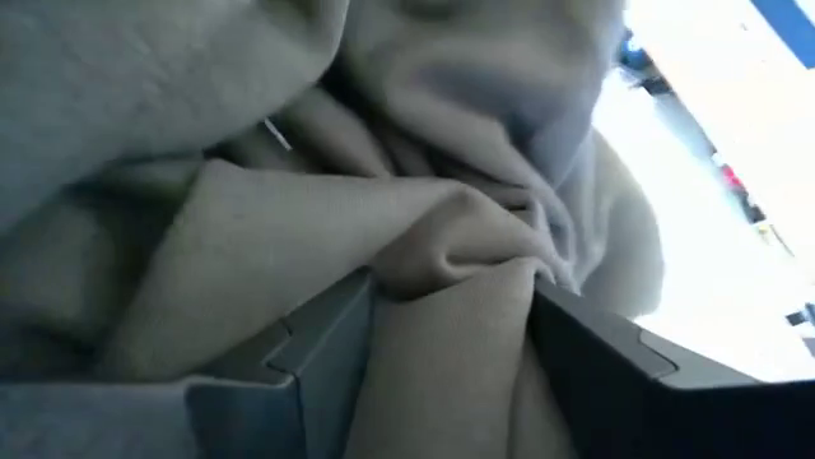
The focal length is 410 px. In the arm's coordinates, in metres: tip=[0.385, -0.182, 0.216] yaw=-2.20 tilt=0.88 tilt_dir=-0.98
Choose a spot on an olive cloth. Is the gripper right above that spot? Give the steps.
Olive cloth: at (447, 276)
Where the gripper would land: (446, 301)
Error right in the image ~ -0.007 m
Error up in the image ~ 0.001 m
Image right, in the arm's axes = (cos(yaw), sin(yaw)) = (cos(-2.20), sin(-2.20)) = (-0.589, -0.808)
Image up, in the arm's axes = (-sin(yaw), cos(yaw)) = (0.808, -0.589)
Move = error right * image right + error up * image up = -0.007 * (-0.589, -0.808) + 0.001 * (0.808, -0.589) = (0.005, 0.005) m
Target = tip + move = (0.385, -0.182) + (0.005, 0.005) = (0.390, -0.177) m
Length of the move = sqrt(0.005**2 + 0.005**2) = 0.007 m
Lined up (within 0.02 m)? 0.007 < 0.02, so yes
